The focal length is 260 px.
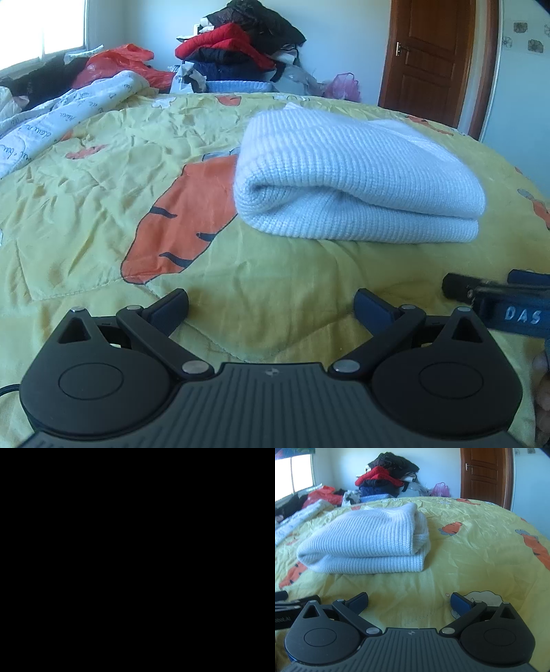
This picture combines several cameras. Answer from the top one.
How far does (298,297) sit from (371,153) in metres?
0.117

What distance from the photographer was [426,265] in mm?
179

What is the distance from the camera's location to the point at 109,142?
0.350 m

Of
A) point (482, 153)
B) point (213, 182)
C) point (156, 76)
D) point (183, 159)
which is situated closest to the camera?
point (213, 182)

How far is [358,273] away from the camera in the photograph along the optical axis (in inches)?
6.68

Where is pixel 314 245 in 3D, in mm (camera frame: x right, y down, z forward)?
(33, 12, 190)

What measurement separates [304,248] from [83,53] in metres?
2.459

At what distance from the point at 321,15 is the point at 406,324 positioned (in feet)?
8.274

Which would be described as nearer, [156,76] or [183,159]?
[183,159]

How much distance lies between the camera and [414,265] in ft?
0.587

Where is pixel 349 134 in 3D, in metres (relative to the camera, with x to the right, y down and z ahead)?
(0.063, -0.076, 0.189)

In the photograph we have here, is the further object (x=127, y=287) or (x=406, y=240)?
(x=406, y=240)

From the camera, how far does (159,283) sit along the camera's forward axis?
15.5 cm

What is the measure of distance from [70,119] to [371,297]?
590 millimetres

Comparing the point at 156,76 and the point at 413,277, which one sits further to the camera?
the point at 156,76

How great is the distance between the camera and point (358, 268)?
0.569ft

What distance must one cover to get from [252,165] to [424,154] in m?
0.158

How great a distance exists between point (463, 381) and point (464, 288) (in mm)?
114

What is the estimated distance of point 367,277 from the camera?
168 mm

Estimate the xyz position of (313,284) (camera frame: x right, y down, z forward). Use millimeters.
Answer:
(28, 35, 161)

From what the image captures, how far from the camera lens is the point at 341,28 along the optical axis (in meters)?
1.701

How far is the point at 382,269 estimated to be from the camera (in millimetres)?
174

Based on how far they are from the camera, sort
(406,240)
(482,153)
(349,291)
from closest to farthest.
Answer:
(349,291)
(406,240)
(482,153)
